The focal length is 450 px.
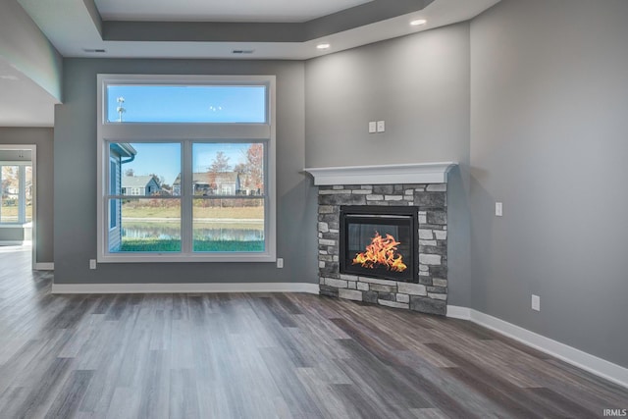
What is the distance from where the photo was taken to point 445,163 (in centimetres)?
441

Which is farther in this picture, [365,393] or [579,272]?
[579,272]

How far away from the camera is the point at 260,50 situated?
525 cm

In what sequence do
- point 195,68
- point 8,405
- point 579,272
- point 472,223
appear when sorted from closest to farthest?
point 8,405, point 579,272, point 472,223, point 195,68

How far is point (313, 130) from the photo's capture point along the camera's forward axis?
555cm

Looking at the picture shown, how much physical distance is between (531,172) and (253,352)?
2.64 metres

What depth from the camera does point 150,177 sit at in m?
5.72

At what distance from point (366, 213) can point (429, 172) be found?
917mm

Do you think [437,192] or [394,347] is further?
[437,192]

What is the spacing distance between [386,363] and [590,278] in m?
1.53

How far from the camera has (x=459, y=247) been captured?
4.52 m

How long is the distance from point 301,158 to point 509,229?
2690 mm

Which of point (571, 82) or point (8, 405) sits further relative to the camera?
point (571, 82)

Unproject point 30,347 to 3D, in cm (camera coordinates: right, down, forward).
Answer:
(-221, 108, 349)

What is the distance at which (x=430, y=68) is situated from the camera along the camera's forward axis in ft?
15.2

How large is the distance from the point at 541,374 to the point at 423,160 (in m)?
2.38

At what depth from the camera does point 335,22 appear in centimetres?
473

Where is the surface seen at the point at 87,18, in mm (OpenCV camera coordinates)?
(-2157, -1825, 4266)

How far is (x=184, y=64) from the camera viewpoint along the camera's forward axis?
5570mm

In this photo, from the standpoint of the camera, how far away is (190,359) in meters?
3.25

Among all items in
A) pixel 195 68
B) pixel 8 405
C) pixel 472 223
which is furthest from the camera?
pixel 195 68

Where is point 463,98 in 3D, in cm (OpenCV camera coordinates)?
(149, -110, 445)

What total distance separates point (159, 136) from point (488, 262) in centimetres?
410
